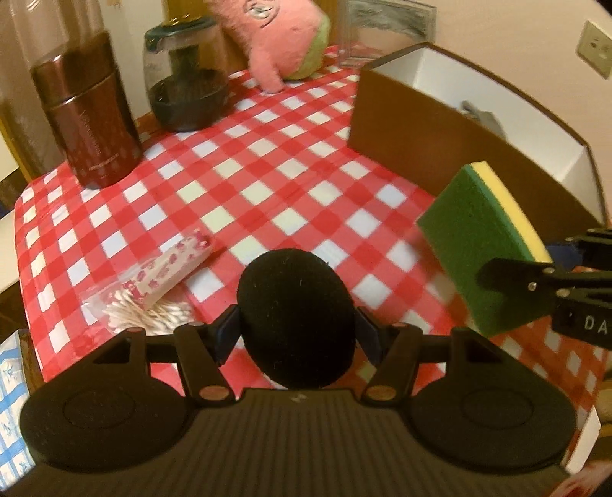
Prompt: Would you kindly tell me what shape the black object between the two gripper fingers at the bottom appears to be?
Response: The black object between the gripper fingers looks round.

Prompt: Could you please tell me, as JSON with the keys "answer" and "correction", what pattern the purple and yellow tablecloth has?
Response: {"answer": "checked", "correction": "The tablecloth is red and white, not purple and yellow."}

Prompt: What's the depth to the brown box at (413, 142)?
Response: 11.3in

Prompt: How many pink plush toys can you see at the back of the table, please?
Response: There is one pink plush toy at the back of the table.

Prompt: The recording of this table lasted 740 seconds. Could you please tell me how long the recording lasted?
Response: The recording lasted 740 seconds.

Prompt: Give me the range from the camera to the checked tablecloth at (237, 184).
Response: 12.5in

